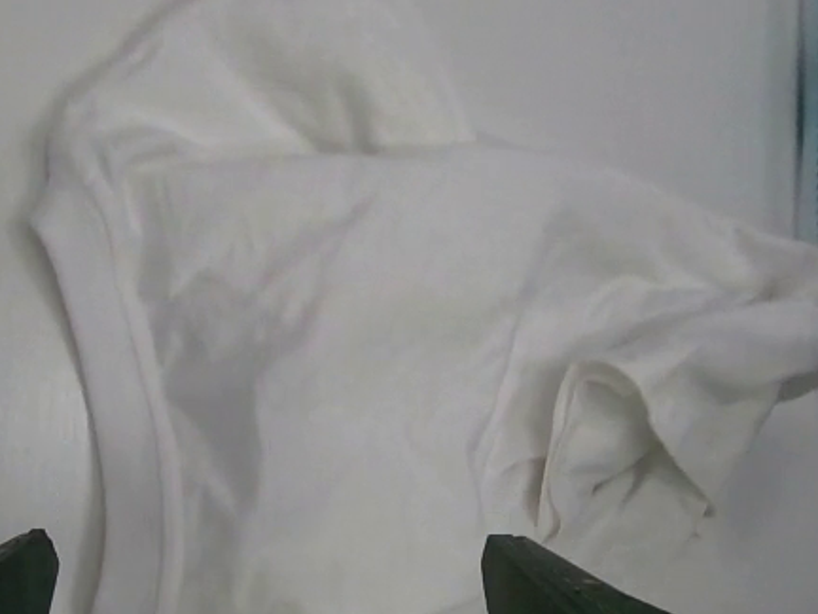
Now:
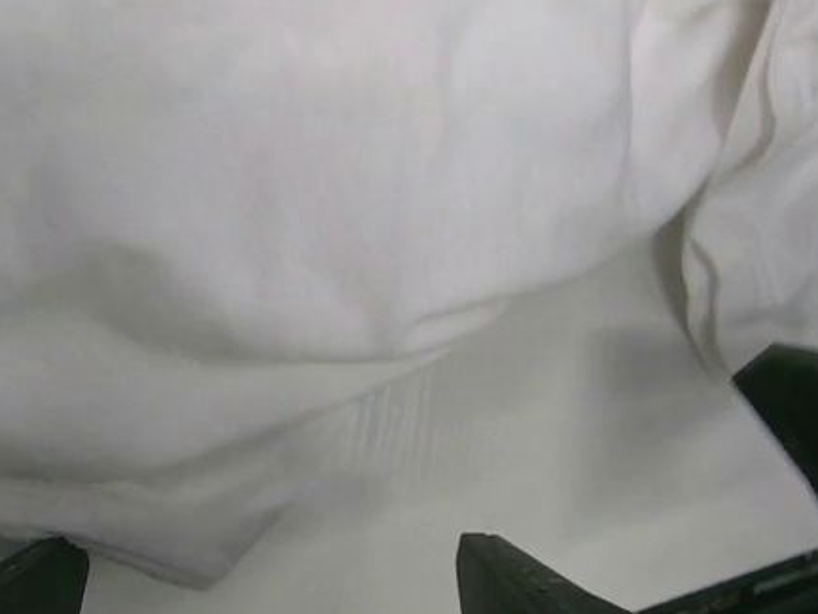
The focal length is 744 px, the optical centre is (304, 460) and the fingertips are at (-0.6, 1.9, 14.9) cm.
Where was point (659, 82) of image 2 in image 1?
[496, 505]
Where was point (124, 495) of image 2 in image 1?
out of view
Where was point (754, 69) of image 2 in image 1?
[544, 491]
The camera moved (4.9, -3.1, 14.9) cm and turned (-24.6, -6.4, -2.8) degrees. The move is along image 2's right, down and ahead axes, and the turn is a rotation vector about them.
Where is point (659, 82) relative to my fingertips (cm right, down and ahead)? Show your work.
Same point in image 1: (496, 505)
Lens distortion: small
With the camera's turn undone = (496, 505) rotated by (24.6, 6.4, 2.8) degrees = (611, 180)
Disparity in y = 180 − 82 = 98 px
Pixels from centre = 180 − 460 = -280 px
Depth = (focal length × move down − pixels from centre × move ahead) ÷ disparity = (744 × (-3.1) − (-280) × 14.9) ÷ 98 = (-2306.4 − (-4172)) ÷ 98 = 1865.6 ÷ 98 = 19.0 cm
Right of the camera ≈ 9.2 cm
Down from the camera ≈ -9.8 cm
From the fingertips = (right, down, depth) − fingertips = (9.2, -9.8, 19.0) − (-0.6, 1.9, 14.9) = (9.8, -11.7, 4.1) cm
Would the fingertips close on that exact spot? no
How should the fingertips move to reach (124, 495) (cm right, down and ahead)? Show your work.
Same point in image 1: out of view, so can't triangulate
Depth by eye ≈ 15.2 cm
Right of the camera = (x − centre x) × depth ÷ focal length = (124 − 304) × 15.2 ÷ 744 = -3.7 cm
Down from the camera = (y − centre y) × depth ÷ focal length = (495 − 460) × 15.2 ÷ 744 = 0.7 cm
From the fingertips = (right, down, depth) − fingertips = (-3.7, 0.7, 15.2) − (-0.6, 1.9, 14.9) = (-3.1, -1.2, 0.3) cm
Would the fingertips close on that exact spot? maybe
